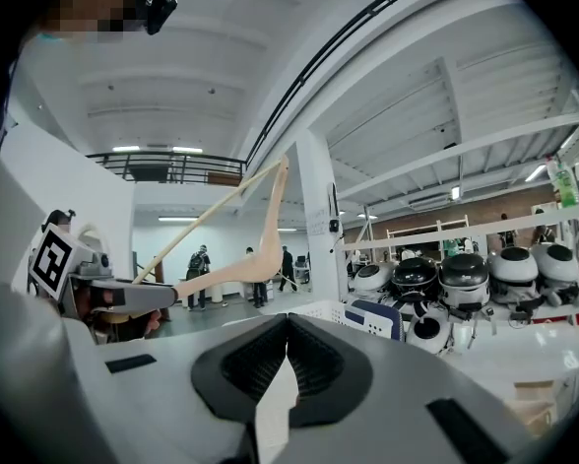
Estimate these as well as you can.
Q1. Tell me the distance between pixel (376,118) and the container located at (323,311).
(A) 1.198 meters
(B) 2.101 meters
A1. (B) 2.101 meters

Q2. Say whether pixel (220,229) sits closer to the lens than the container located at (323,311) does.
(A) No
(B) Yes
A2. (A) No

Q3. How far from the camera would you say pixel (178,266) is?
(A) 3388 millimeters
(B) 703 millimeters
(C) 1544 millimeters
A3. (A) 3388 millimeters

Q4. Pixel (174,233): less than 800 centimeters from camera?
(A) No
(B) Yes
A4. (B) Yes

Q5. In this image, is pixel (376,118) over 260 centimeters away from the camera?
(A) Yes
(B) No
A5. (B) No

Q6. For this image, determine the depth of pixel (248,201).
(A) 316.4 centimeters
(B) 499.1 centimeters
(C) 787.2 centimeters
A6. (A) 316.4 centimeters

